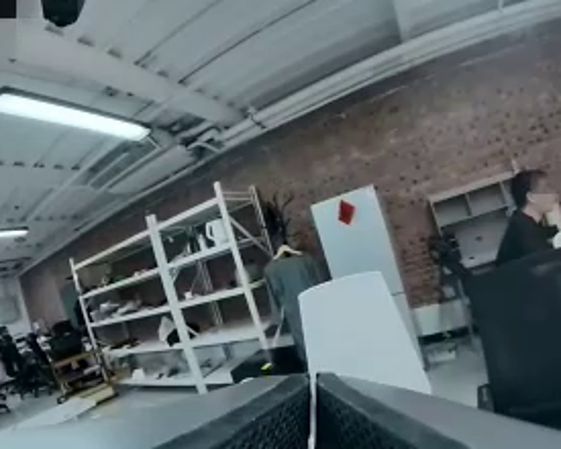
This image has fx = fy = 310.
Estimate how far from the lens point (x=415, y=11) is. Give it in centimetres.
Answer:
216.5 centimetres
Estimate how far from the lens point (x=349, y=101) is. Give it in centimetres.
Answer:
279.0 centimetres
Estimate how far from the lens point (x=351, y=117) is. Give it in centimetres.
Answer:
279.5 centimetres
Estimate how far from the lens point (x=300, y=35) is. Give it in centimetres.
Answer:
228.3 centimetres
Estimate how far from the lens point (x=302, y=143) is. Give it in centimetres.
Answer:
304.7 centimetres
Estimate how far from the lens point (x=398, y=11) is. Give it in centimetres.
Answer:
191.3 centimetres
